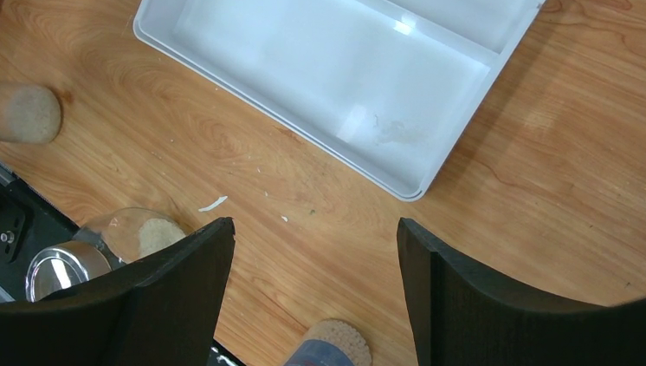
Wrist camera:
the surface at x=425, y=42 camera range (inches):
10.3
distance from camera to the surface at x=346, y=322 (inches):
11.8
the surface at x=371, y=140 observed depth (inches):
11.0
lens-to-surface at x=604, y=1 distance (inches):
8.9
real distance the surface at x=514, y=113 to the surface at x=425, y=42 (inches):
3.1
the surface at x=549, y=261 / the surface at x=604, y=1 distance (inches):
6.7
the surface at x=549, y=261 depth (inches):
9.7
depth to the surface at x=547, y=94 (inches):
9.5
